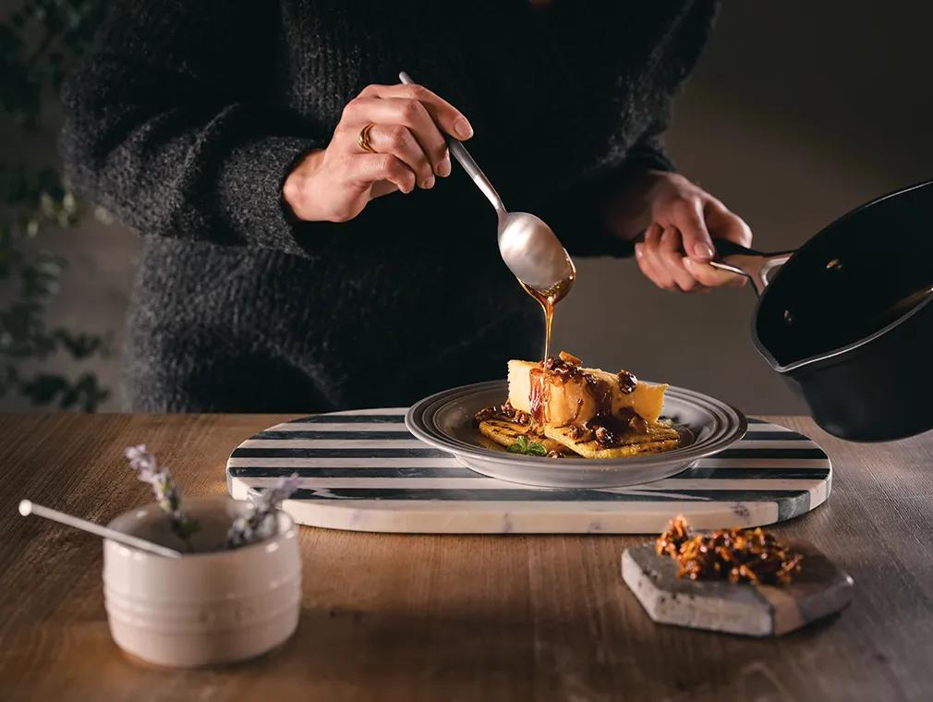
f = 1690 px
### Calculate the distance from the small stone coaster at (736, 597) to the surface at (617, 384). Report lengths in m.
0.243 m

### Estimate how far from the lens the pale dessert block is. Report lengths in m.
1.047 m

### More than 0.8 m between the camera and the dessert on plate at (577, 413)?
yes

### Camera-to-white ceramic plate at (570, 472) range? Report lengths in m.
0.988 m

